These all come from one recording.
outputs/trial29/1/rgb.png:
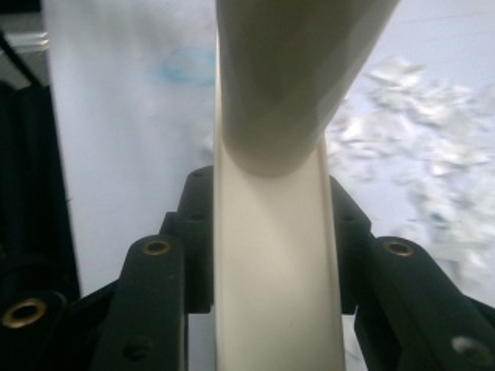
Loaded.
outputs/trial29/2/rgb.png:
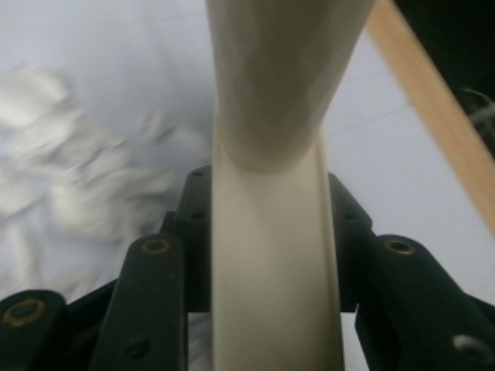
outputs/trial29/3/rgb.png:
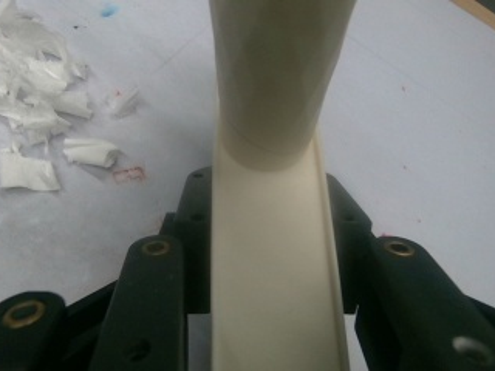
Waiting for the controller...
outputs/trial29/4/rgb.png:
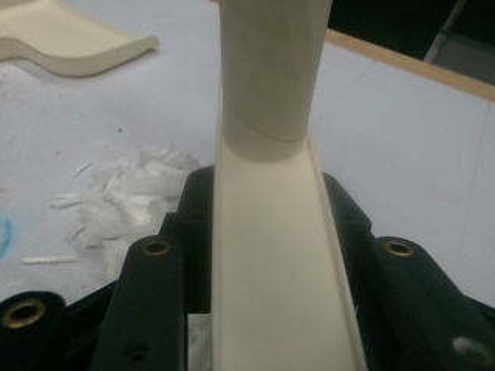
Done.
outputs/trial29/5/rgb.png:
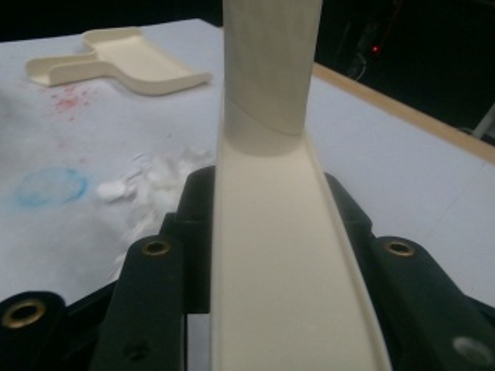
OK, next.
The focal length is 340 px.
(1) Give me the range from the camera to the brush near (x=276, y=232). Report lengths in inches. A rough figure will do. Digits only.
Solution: 3
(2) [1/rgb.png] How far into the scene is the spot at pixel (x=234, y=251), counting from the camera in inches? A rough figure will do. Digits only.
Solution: 3
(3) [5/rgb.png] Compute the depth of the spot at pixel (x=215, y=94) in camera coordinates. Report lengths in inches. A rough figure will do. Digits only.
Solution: 16
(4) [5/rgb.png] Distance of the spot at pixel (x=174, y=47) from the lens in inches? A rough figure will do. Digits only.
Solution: 20
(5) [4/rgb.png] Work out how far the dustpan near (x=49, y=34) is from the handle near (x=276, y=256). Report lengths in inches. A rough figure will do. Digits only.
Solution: 14
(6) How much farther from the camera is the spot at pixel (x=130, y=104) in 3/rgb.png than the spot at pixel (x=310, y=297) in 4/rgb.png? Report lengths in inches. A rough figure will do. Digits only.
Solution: 4
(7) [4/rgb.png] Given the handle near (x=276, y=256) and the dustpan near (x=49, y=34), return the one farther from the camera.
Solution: dustpan
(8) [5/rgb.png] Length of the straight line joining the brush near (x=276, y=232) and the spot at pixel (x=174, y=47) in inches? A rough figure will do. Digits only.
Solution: 19
